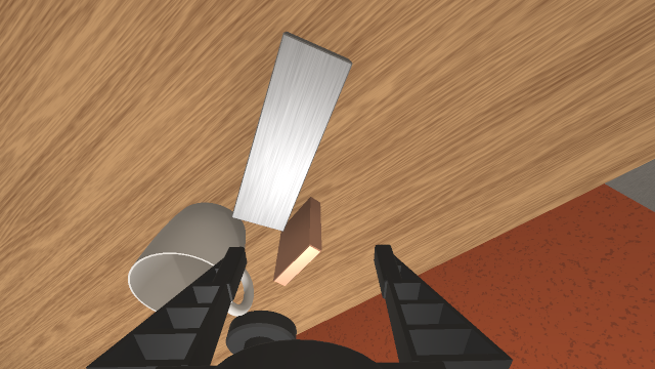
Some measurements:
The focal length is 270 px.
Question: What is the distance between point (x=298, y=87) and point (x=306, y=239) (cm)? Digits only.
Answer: 11.2

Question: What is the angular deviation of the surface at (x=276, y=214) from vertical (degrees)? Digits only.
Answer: 90

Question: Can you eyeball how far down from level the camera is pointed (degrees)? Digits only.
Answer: 59

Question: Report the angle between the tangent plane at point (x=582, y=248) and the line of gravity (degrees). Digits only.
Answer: 0

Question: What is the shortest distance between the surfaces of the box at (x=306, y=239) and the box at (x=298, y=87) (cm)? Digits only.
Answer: 0.6

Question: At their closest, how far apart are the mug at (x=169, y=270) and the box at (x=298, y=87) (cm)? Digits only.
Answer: 1.0

